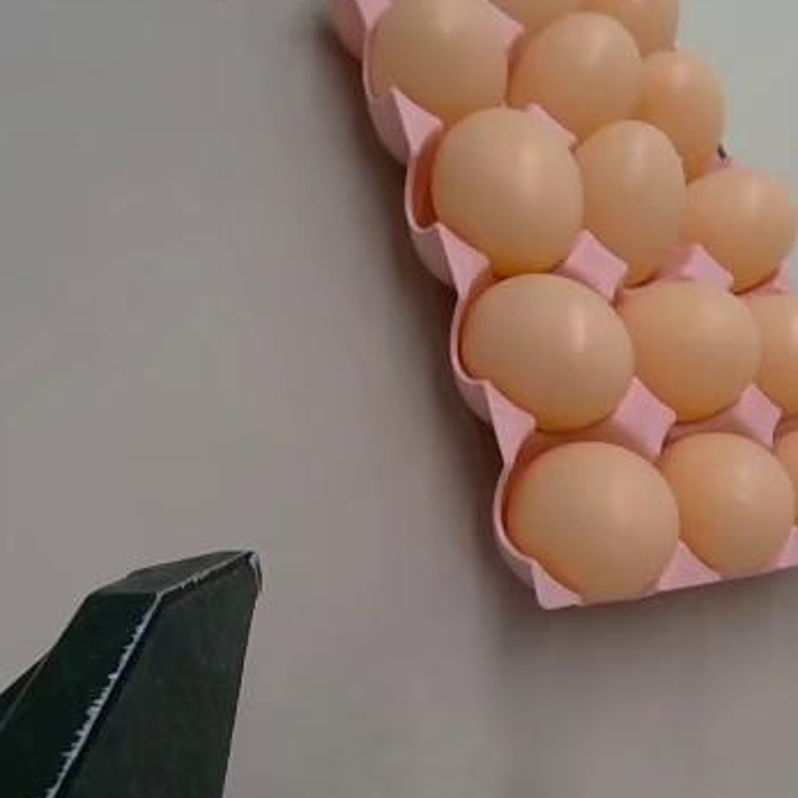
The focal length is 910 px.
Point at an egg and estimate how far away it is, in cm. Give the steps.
Location: (589, 511)
Endpoints: (525, 470), (667, 564)
Apparent size = √((667 − 525)² + (564 − 470)²) = 170 px
True size ≈ 4.1 cm
Distance = focal length × true size ÷ apparent size = 910 × 4.1 ÷ 170 = 21.9 cm
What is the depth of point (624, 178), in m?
0.255
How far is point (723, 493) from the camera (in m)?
0.236
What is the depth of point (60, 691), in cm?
6.5
